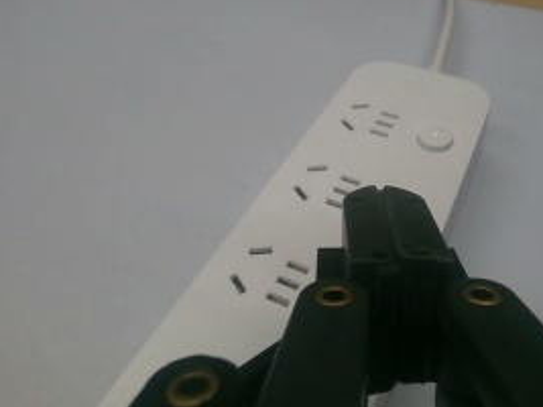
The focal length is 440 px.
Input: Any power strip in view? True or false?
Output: True
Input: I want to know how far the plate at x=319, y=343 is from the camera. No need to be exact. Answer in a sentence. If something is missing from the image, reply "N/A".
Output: N/A
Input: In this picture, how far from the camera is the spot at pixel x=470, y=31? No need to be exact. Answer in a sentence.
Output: I'd estimate 286 mm.
